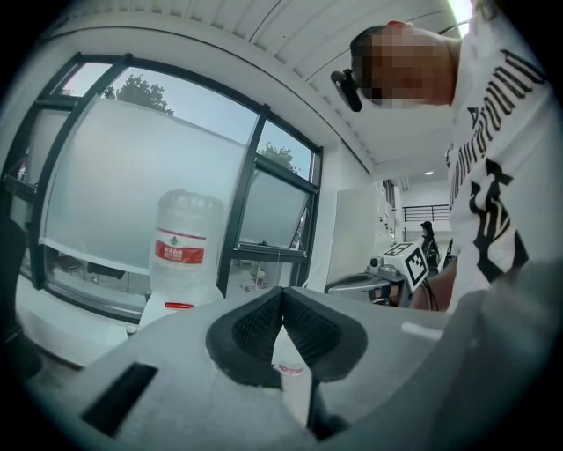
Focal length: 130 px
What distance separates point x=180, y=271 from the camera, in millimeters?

The camera is separated from point x=180, y=271 by 385 mm.

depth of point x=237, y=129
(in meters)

Point x=237, y=129 is at a depth of 1.092 m.

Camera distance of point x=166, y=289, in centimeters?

Point x=166, y=289 has a depth from the camera of 36.8 cm.

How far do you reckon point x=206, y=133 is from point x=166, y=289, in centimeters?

The distance from point x=206, y=133 to point x=166, y=289 is 118.1 cm.

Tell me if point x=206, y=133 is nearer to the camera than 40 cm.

no

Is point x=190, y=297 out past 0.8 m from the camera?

no

